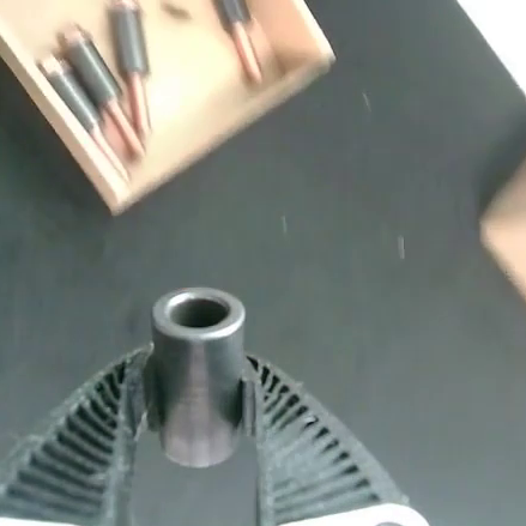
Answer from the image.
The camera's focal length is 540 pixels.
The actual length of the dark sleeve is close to 4.2 centimetres.
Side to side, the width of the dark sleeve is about 2.0 centimetres.
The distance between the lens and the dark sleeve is 11.8 centimetres.
